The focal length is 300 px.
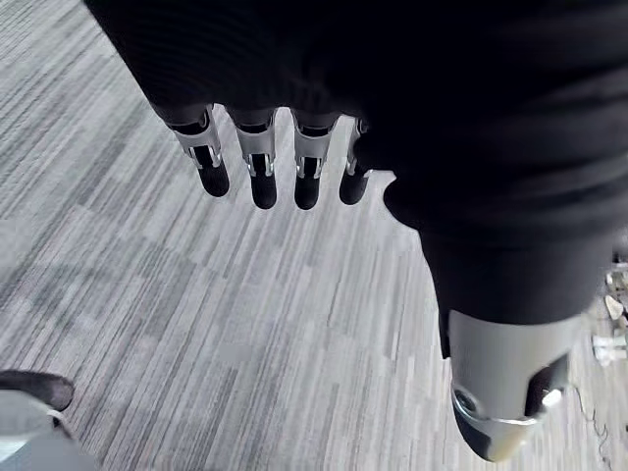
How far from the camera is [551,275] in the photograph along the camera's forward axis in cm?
11.9

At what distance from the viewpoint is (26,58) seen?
527 millimetres

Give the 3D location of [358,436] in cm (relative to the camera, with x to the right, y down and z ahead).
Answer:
(10.0, 50.2, 78.0)

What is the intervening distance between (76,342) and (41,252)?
159mm

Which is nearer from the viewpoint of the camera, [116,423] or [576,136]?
[576,136]

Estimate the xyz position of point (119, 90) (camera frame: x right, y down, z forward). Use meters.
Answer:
(-0.410, -0.315, 0.604)

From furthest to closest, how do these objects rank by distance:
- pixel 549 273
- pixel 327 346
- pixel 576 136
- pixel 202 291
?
pixel 327 346, pixel 202 291, pixel 549 273, pixel 576 136

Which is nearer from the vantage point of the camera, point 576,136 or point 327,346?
point 576,136

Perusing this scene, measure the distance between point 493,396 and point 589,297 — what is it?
0.08 meters

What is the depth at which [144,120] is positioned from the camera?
61.9cm

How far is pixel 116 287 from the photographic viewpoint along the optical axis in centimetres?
53.4

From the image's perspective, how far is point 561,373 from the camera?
151 millimetres

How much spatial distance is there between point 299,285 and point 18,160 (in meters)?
0.58

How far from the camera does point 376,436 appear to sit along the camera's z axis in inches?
32.16

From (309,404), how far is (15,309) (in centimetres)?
58.7

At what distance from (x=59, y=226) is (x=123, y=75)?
0.34m

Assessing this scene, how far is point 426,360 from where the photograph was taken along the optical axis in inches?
39.52

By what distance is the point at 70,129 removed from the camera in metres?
0.54

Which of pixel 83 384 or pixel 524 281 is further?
pixel 83 384

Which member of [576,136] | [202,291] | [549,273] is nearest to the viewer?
[576,136]

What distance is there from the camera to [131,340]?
1.738 ft

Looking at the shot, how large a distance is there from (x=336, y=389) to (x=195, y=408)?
348 millimetres

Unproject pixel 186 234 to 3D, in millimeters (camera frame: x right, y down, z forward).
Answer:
(-280, -23, 621)
